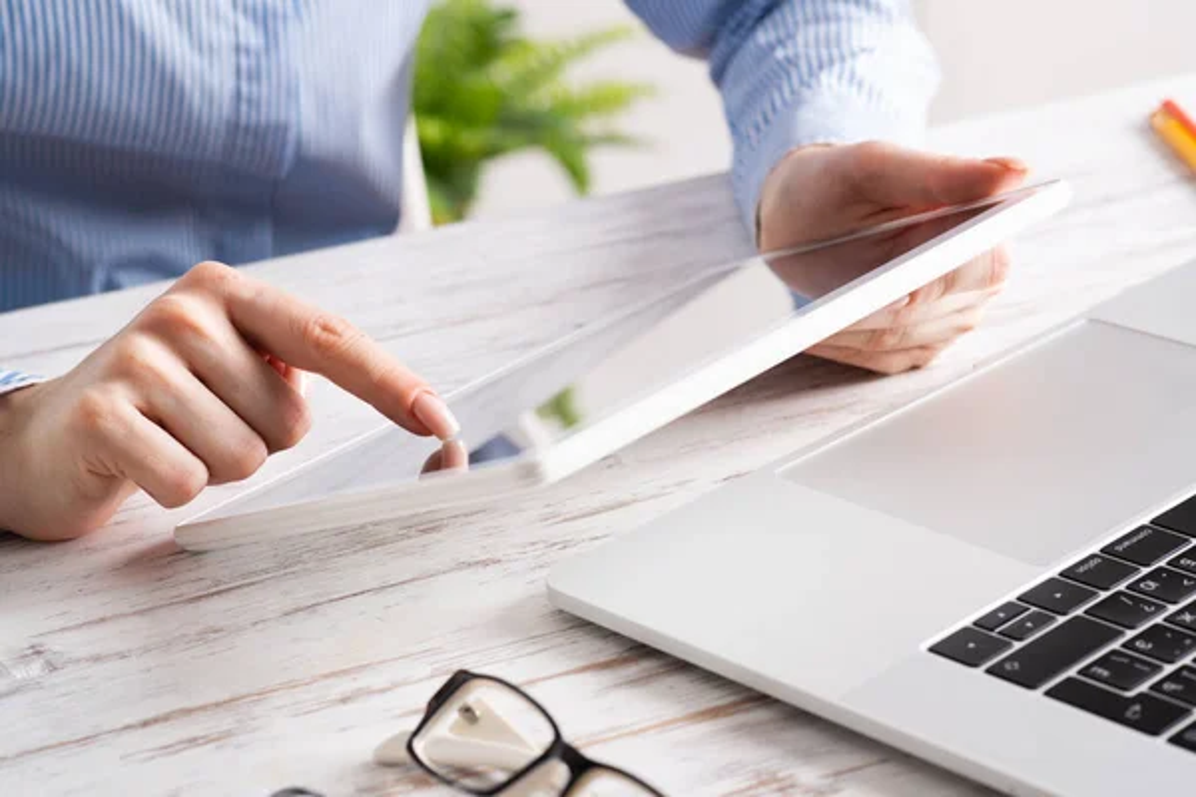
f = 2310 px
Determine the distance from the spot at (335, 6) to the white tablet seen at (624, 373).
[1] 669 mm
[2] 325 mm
2
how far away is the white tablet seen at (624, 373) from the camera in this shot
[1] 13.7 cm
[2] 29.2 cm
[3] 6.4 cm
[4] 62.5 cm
4
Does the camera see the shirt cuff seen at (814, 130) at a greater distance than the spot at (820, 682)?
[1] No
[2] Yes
2
